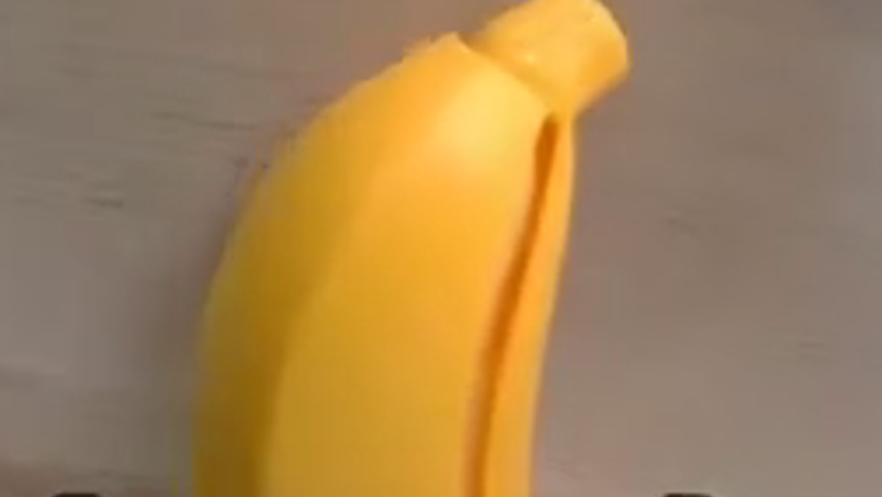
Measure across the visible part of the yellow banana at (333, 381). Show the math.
True size ≈ 3.2 cm
Edges: (198, 374), (541, 393)
Apparent size = √((541 - 198)² + (393 - 374)²) = 344 px
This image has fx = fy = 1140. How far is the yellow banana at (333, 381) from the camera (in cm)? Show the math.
Distance from the camera = focal length × true size / apparent size = 1140 × 3.2 / 344 = 10.6 cm
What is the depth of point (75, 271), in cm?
12.9
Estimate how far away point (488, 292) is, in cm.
10.0
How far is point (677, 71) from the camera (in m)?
0.117
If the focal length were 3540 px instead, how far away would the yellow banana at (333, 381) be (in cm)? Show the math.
Distance from the camera = focal length × true size / apparent size = 3540 × 3.2 / 344 = 32.9 cm
